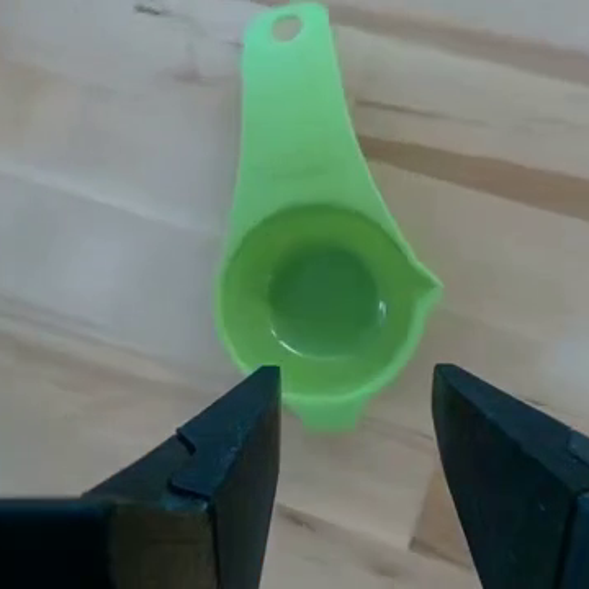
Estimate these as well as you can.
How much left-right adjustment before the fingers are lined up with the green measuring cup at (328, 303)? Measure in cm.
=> Left: 0.5 cm.
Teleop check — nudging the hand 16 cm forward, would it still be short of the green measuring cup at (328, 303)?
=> No.
